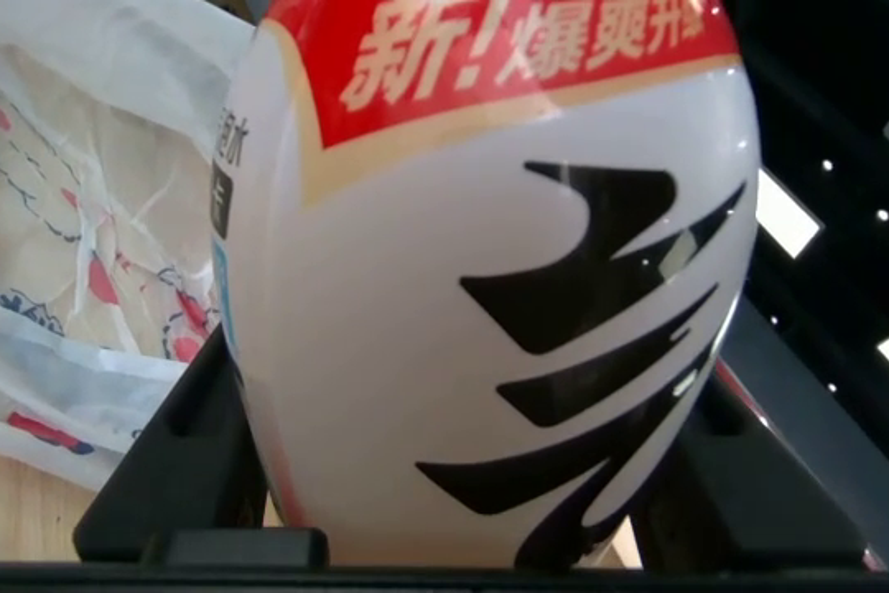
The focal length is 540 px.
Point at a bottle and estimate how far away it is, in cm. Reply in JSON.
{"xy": [486, 158], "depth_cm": 5.4}
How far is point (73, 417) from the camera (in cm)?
18.6
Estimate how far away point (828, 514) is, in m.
0.07
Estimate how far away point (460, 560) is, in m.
0.08
